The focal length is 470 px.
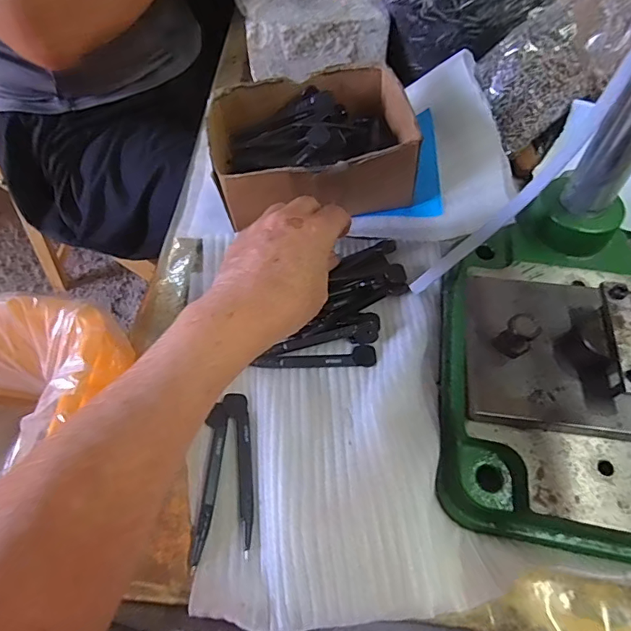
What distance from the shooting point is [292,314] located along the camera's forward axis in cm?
26.1

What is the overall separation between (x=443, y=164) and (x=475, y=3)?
151mm

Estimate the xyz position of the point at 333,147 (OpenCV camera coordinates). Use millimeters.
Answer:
(15, -139, 388)

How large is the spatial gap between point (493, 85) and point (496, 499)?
1.096 feet

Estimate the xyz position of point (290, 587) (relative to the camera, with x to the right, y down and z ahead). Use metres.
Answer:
(-0.014, 0.145, 0.258)

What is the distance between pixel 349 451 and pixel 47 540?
17.6cm

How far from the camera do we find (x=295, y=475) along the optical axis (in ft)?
0.955

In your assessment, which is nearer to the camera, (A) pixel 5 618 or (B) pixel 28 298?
(A) pixel 5 618

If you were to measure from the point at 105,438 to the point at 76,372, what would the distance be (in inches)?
5.05

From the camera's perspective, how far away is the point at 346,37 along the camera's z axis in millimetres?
459

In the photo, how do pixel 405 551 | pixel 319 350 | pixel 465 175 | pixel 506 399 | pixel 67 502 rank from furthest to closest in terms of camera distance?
pixel 465 175 > pixel 319 350 > pixel 506 399 > pixel 405 551 > pixel 67 502

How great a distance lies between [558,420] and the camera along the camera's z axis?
27.4 centimetres

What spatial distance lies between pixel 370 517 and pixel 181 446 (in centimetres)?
11.4

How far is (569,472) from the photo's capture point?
272mm

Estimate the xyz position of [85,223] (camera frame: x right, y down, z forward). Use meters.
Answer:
(-0.305, -0.122, 0.615)

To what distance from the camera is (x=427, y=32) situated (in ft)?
1.445

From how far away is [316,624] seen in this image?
25.0cm

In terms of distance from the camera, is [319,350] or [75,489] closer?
[75,489]

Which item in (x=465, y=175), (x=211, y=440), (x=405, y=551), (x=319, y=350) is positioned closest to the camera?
(x=405, y=551)

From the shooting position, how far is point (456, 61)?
42.6cm

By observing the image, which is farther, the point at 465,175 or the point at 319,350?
the point at 465,175

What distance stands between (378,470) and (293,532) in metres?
0.059

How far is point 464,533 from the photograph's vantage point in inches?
11.33
